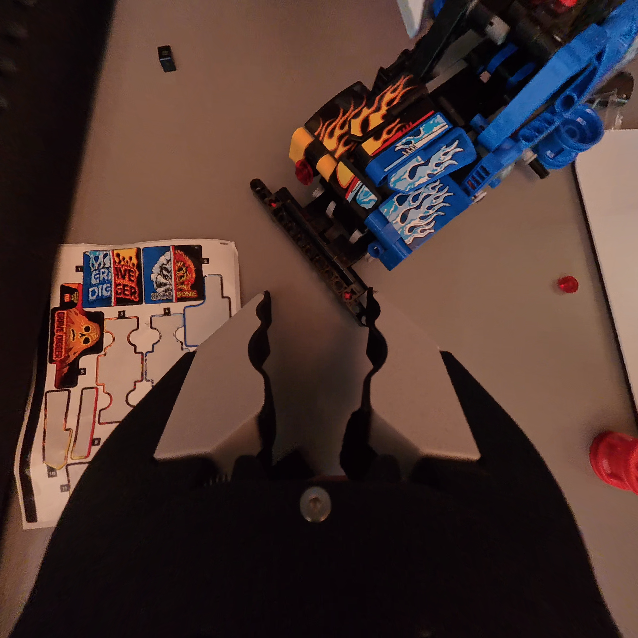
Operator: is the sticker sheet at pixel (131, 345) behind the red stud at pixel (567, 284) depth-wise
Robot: no
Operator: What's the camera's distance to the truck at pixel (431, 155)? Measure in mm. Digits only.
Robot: 103
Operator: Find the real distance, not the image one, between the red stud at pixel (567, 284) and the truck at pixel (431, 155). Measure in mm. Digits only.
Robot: 138
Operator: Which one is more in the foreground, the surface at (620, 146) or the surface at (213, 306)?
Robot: surface at (213, 306)
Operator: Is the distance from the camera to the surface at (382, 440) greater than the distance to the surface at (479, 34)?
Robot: no
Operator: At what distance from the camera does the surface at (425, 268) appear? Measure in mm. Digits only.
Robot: 166
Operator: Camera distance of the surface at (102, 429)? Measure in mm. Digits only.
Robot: 137
